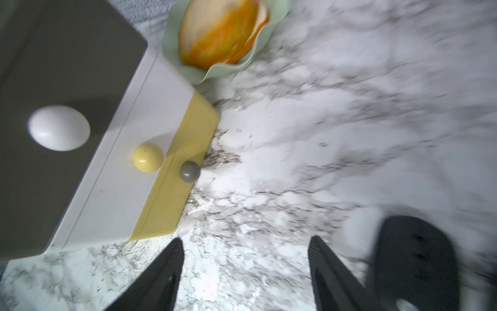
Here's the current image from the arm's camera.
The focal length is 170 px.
The axial distance from the jaws to the yellow knob @ column 147, row 154 is 8.4 cm.
To point right at the yellow knob @ column 147, row 154, I need to shift 9.2 cm left and 1.0 cm up.
